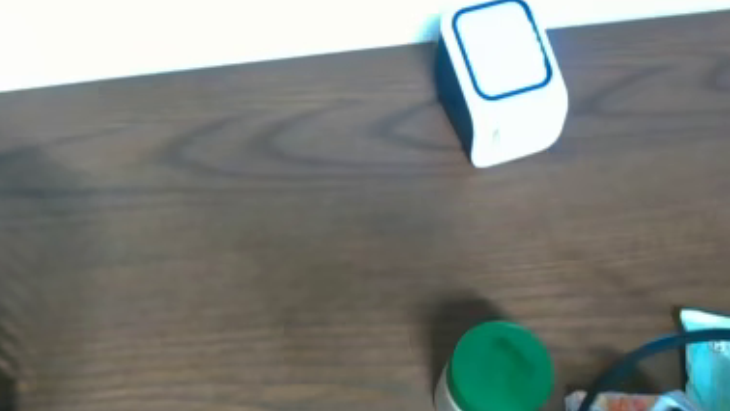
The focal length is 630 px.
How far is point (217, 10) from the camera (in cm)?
56.9
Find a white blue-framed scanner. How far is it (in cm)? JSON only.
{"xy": [503, 89], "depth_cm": 52.5}
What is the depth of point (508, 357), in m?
0.412
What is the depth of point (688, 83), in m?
0.614
